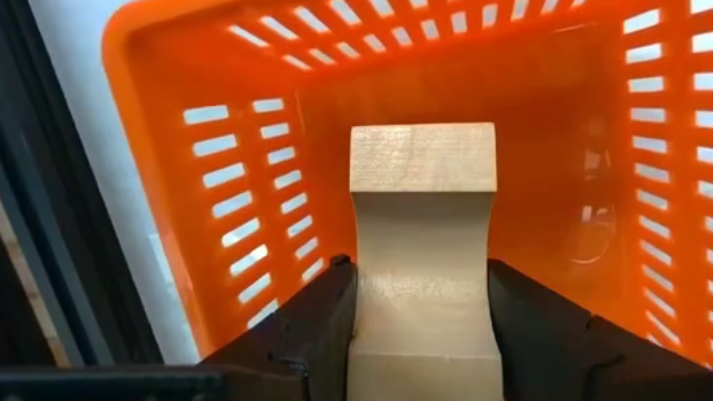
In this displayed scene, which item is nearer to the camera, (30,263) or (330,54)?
(330,54)

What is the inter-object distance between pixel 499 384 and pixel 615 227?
0.069 m

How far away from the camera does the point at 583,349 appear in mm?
61

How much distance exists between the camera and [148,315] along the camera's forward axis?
175mm

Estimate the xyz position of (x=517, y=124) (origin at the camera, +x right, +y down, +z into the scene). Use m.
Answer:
(0.046, -0.022, 0.121)

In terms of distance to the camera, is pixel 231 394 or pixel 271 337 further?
pixel 271 337

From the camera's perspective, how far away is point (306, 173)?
0.137 m

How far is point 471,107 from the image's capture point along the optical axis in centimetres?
12.0

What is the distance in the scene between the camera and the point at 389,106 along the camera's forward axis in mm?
125

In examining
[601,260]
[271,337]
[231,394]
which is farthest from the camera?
[601,260]

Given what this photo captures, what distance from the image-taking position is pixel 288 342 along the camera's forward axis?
0.066 metres

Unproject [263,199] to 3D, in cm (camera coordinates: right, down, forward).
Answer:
(-2.5, 0.0, 11.7)

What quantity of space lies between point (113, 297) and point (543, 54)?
0.171 meters

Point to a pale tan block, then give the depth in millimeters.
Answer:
(425,264), 92 millimeters

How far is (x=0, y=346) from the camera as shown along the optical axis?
0.605ft

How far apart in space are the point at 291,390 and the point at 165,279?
131 millimetres

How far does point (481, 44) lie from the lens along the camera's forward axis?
11.3 centimetres

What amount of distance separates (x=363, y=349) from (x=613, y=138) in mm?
88
